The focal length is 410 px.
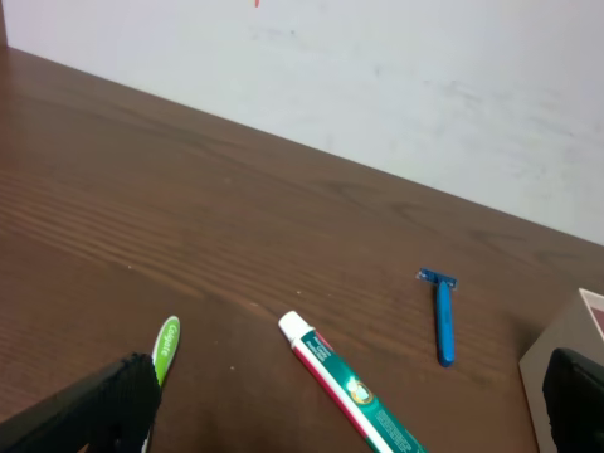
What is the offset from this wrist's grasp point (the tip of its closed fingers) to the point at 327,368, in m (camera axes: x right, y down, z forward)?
(0.009, 0.061, 0.178)

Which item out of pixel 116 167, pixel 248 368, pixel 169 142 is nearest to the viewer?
pixel 248 368

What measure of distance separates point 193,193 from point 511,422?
0.357 m

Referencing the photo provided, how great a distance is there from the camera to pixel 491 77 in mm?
510

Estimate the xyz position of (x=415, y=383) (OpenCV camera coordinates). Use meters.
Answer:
(0.086, 0.119, 0.301)

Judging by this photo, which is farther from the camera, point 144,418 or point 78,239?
point 78,239

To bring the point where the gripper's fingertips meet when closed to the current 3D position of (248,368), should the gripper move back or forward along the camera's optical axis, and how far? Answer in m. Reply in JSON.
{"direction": "forward", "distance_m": 0.186}

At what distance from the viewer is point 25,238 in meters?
0.333

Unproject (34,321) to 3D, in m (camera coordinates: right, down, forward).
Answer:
(-0.170, 0.061, 0.276)

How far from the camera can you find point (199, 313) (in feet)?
1.017

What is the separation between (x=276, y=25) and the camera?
0.543 meters

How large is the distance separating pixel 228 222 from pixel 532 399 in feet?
1.156

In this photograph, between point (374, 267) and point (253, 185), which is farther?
point (253, 185)

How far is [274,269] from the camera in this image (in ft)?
1.215

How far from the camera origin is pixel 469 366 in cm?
32.6

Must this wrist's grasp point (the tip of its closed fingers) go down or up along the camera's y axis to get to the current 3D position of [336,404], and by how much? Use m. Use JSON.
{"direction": "down", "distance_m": 0.083}

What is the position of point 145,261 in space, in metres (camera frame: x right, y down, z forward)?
(-0.126, 0.028, 0.343)

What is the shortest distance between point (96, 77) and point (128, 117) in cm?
13.8

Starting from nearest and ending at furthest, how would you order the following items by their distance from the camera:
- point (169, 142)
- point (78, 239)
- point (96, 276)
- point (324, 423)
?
1. point (324, 423)
2. point (96, 276)
3. point (78, 239)
4. point (169, 142)

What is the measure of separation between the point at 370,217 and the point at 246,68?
11.00 inches

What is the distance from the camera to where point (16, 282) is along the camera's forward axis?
29.8cm

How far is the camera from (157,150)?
497mm

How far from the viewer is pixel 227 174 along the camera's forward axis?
1.605 feet

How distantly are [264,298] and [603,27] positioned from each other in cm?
50.5

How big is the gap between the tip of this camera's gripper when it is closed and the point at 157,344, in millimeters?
205

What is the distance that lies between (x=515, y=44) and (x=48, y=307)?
554mm

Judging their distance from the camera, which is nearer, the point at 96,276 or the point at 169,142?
the point at 96,276
